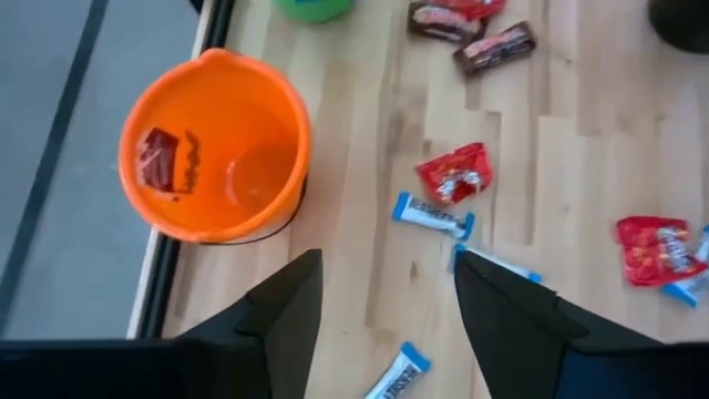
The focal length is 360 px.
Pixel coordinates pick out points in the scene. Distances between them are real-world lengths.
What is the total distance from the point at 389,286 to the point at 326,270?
73 mm

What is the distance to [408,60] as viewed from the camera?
44.8 cm

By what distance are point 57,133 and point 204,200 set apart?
1.481 m

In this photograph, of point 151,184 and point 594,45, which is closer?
point 151,184

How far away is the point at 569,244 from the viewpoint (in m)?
0.392

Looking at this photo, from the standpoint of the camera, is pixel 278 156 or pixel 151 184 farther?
pixel 278 156

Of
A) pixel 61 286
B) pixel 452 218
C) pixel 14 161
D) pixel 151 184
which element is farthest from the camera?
pixel 14 161

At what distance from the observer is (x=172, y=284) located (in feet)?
1.369

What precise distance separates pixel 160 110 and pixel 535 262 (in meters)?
0.411

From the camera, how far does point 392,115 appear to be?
0.436 metres

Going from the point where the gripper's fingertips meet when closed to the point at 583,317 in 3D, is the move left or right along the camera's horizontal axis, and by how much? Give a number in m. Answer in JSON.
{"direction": "right", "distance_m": 0.032}

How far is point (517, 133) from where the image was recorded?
420 millimetres

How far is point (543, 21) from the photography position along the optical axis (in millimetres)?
444

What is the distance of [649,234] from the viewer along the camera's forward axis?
0.366 m

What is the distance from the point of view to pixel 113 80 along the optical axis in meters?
1.437

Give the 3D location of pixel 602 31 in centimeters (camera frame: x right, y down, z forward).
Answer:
(30.0, -21.0, 43.5)

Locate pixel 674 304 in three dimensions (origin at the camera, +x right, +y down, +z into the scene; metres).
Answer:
(0.331, 0.106, 0.372)

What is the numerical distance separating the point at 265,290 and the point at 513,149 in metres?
0.403

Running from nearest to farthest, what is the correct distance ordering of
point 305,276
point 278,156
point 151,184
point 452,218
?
point 305,276 < point 151,184 < point 452,218 < point 278,156

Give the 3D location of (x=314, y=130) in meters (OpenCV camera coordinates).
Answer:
(-0.054, -0.089, 0.440)

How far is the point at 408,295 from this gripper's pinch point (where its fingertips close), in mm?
300

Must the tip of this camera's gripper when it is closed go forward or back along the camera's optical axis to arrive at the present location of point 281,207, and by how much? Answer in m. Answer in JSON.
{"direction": "forward", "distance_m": 0.184}

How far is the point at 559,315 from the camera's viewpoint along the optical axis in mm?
67

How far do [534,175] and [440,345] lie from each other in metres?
0.217

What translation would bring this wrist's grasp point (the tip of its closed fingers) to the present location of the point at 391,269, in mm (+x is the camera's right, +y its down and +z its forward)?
(28, 56, 292)

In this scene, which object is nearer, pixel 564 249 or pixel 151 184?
pixel 151 184

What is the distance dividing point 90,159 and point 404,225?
147.5 cm
